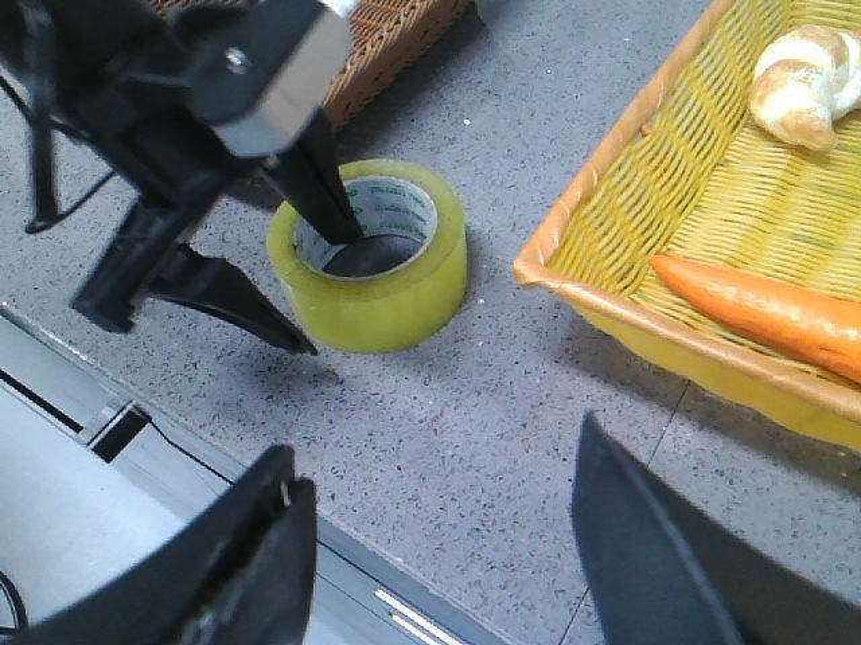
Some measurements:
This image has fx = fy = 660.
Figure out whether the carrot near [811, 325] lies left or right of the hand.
right
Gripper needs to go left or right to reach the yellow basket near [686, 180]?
right
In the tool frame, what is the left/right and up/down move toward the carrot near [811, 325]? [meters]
right: 0.168 meters / down: 0.042 meters
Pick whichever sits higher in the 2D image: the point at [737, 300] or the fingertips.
the point at [737, 300]
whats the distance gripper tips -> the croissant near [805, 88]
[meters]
around 0.391 meters
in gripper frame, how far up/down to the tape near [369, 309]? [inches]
down: 2.0 inches
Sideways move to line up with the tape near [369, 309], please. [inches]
left: 1.3 inches
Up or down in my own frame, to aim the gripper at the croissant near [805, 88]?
up
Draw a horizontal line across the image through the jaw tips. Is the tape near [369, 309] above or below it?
above
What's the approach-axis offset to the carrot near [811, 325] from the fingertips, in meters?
around 0.180 meters
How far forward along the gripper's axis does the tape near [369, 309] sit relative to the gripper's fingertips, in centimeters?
around 22.2 centimeters
